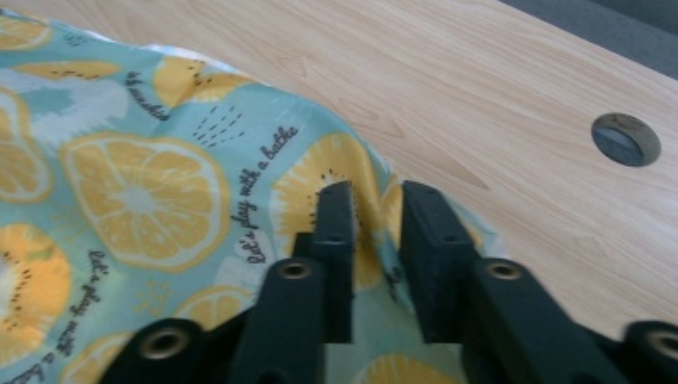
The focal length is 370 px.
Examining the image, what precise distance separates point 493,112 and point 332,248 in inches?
10.00

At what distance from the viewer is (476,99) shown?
0.961 feet

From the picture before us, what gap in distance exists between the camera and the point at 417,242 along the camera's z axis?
8.7cm

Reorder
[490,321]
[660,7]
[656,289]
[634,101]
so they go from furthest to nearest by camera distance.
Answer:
[660,7], [634,101], [656,289], [490,321]

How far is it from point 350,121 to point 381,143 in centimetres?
3.1

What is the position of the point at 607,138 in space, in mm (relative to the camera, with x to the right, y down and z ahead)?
(204, -41, 275)

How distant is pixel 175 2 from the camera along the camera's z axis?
1.160ft

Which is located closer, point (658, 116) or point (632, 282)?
point (632, 282)

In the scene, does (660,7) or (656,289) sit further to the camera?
(660,7)

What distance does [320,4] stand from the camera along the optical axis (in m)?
0.35

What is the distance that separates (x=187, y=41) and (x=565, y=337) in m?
0.36

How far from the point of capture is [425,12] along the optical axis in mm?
341

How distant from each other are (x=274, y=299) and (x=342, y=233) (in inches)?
0.92

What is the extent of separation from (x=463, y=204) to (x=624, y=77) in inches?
7.57

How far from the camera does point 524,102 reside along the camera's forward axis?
29.1cm

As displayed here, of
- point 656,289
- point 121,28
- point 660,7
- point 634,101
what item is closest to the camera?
point 656,289

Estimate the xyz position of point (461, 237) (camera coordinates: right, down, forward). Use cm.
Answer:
(2.6, 1.0, 7.8)

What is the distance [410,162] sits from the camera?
10.54 inches

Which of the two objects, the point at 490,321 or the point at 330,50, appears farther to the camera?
the point at 330,50

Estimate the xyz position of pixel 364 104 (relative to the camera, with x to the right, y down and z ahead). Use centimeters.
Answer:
(2.0, -6.9, 29.3)

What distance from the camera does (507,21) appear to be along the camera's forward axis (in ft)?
1.10

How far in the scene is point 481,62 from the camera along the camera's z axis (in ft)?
1.02

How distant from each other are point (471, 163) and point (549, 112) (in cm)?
8.4
